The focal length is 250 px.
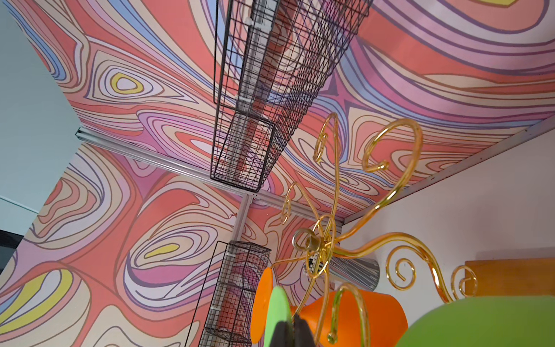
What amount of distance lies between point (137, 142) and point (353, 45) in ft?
2.420

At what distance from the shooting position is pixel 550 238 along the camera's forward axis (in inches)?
12.16

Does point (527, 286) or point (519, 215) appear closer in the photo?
point (527, 286)

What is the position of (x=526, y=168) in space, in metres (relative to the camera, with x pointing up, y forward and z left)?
(0.007, 0.370, -0.387)

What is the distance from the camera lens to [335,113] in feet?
1.657

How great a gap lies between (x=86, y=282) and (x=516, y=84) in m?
1.045

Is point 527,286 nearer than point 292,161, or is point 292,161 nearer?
point 527,286

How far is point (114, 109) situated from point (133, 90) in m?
0.137

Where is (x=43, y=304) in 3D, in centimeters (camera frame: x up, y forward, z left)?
(-33.0, 66.7, 62.8)

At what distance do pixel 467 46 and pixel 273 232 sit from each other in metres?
0.723

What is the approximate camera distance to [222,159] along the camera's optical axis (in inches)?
30.98

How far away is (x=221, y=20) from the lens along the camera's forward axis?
42.5 cm

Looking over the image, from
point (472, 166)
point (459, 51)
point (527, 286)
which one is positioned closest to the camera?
point (527, 286)

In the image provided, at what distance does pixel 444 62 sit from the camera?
36.9 cm

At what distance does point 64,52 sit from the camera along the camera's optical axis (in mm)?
590

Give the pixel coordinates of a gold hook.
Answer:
(364, 328)

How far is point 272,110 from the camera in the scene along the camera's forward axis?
558mm

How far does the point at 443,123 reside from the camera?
45.5 centimetres
